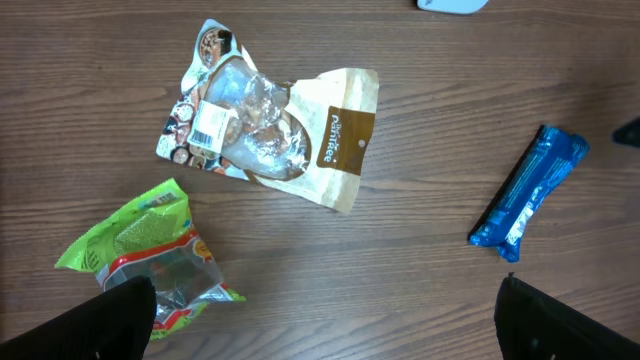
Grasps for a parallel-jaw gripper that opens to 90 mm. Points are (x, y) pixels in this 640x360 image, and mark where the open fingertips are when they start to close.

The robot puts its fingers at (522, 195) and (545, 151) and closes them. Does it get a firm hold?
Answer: No

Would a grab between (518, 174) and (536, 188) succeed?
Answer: No

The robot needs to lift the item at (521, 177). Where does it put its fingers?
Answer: [[503, 163], [551, 198]]

